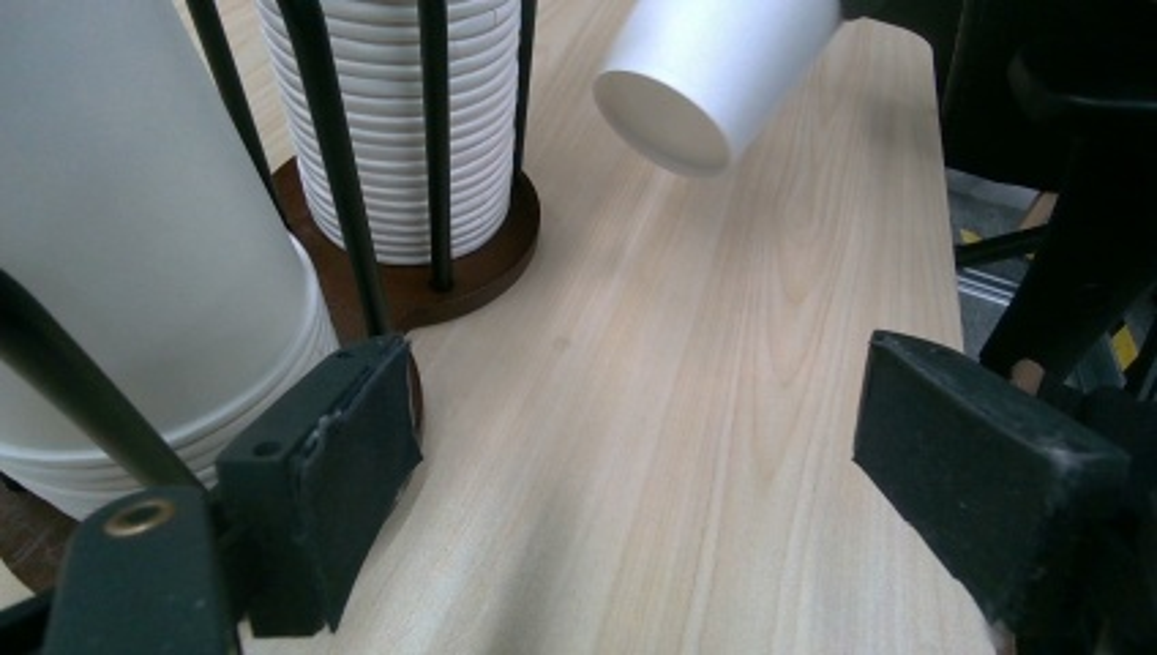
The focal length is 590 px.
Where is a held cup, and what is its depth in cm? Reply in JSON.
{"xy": [716, 69], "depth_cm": 17.5}
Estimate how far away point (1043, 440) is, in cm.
6.2
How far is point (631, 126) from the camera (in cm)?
20.7
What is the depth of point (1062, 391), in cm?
30.7
